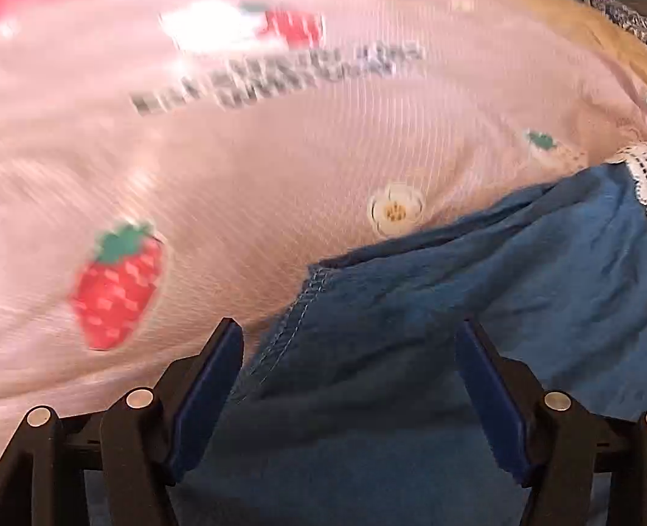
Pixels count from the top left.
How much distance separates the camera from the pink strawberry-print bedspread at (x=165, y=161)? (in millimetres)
about 209 mm

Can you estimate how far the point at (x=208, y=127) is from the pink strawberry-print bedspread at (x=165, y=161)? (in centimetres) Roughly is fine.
about 4 cm

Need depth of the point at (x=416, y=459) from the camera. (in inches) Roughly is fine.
about 5 in

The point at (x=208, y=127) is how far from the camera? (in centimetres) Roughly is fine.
about 23 cm

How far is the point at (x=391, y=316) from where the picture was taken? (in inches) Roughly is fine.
about 6 in

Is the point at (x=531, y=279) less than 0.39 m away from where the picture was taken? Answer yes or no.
yes

